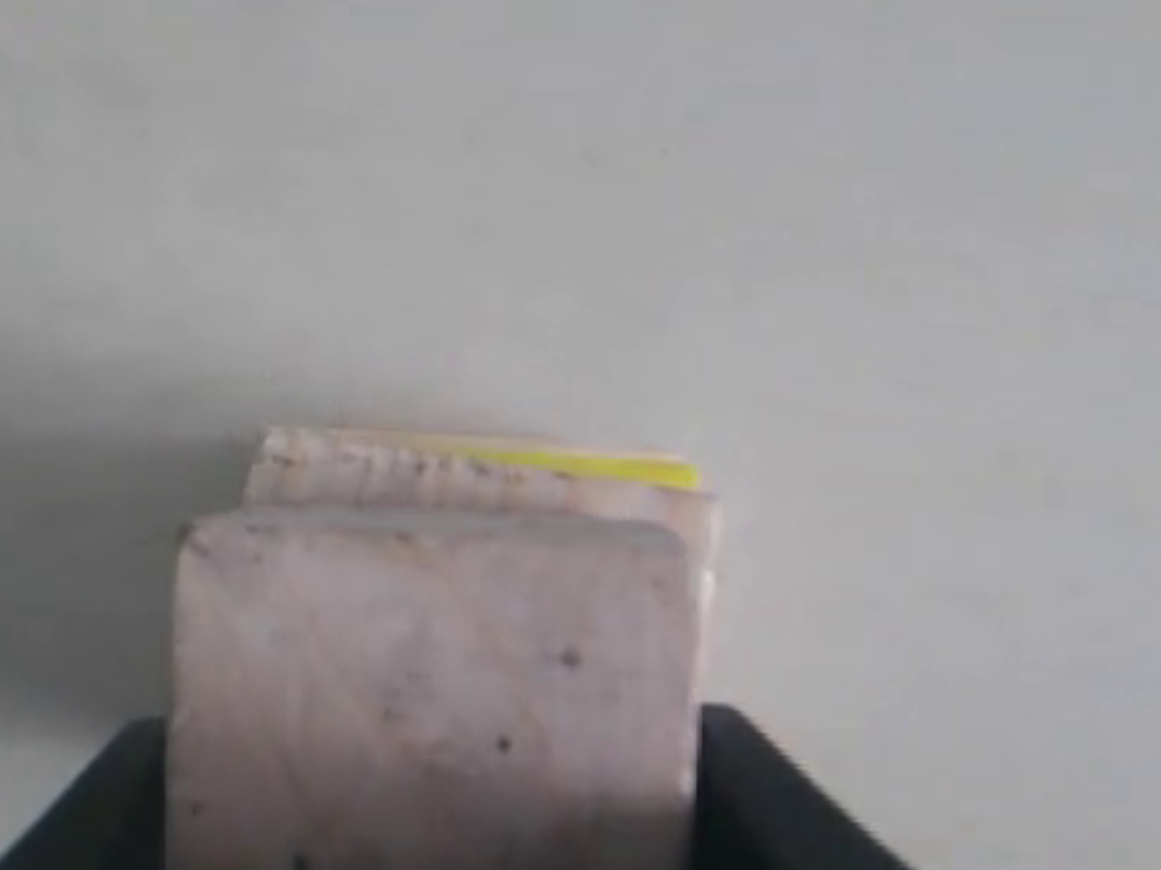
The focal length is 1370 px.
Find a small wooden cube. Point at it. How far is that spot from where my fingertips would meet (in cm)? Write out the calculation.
Where the fingertips would meet: at (430, 820), depth ~ 12.0 cm
Small wooden cube: at (432, 731), depth ~ 10.0 cm
Forward = object depth - fingertip depth = 10.0 - 12.0 = -2.0 cm
Right of the fingertips ~ 0.0 cm
Down from the fingertips ~ -1.2 cm
Total distance = sqrt(forward**2 + right**2 + down**2) = sqrt((-2.0)**2 + 0.0**2 + (-1.2)**2) = 2.3 cm
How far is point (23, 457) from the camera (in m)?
0.34
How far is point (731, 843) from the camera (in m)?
0.10
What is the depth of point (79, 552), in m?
0.34
